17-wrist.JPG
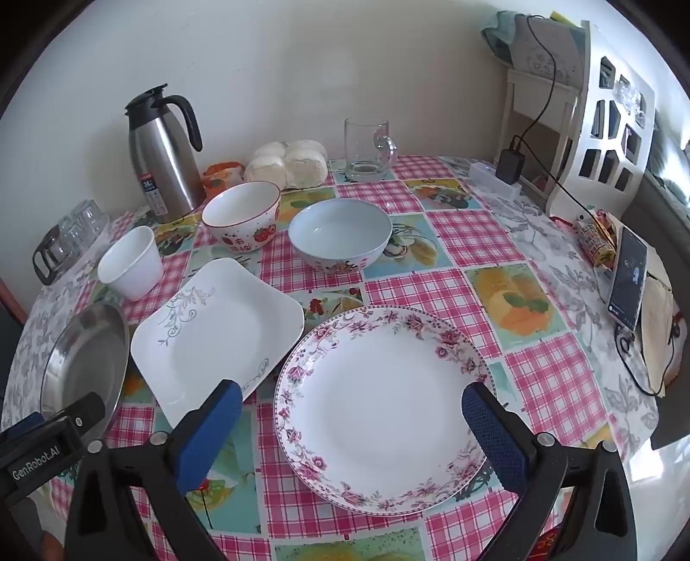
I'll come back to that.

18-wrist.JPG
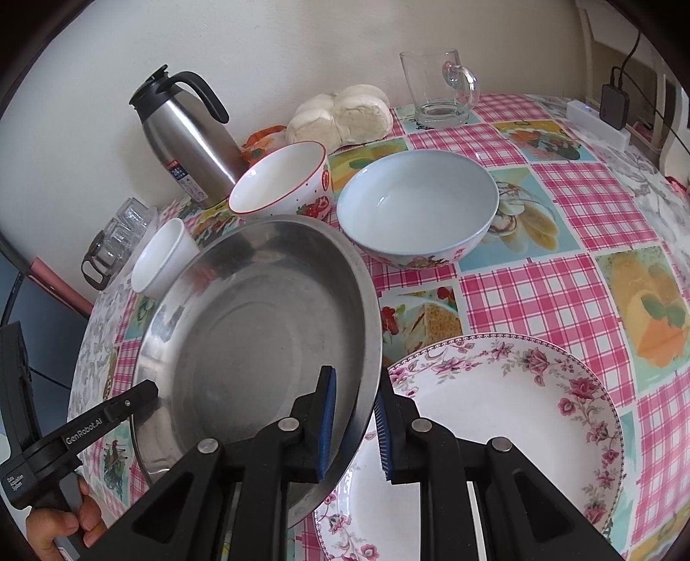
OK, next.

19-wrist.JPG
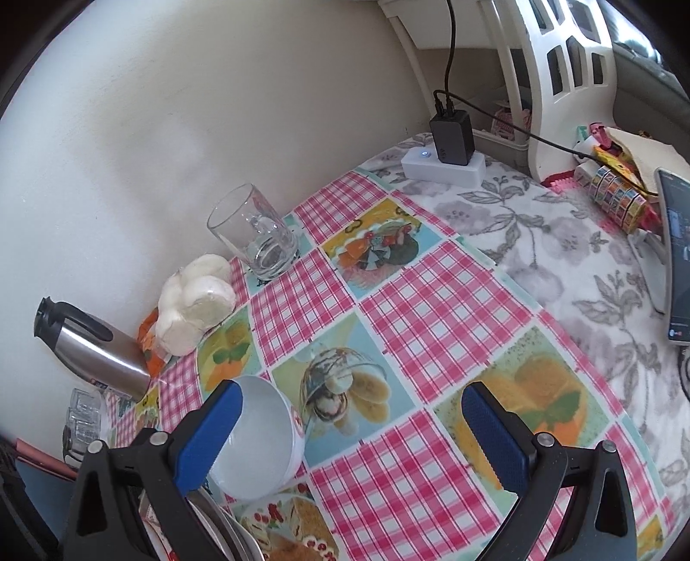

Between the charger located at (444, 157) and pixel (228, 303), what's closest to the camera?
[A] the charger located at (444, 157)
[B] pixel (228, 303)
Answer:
A
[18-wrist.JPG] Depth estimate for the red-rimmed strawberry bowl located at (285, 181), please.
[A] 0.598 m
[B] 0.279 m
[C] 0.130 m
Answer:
B
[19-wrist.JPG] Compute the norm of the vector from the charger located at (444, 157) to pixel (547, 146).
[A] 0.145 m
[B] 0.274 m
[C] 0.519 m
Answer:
A
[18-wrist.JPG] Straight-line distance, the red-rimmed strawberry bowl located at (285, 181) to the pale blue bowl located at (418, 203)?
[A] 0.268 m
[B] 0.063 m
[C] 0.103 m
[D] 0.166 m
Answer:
D
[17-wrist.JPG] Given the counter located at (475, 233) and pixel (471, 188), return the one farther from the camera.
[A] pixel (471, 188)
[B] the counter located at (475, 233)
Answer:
A
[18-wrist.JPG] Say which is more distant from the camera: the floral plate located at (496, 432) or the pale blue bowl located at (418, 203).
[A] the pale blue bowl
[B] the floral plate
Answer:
A
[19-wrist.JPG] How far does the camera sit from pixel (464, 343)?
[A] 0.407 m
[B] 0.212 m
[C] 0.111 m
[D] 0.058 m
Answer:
B
